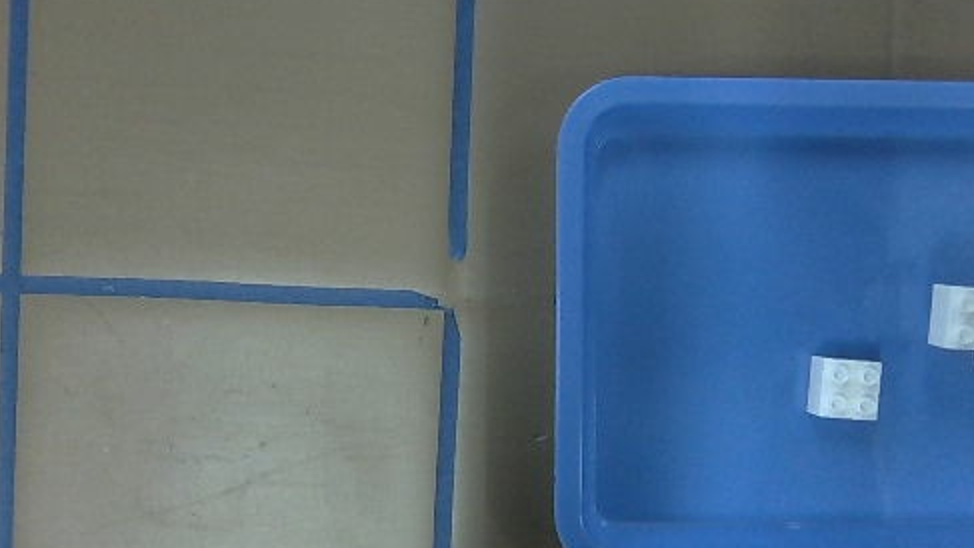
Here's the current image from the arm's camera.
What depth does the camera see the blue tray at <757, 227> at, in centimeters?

51.6

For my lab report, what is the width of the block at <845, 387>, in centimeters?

3.7

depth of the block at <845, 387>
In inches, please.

19.7

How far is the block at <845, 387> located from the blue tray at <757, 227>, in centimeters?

9.9

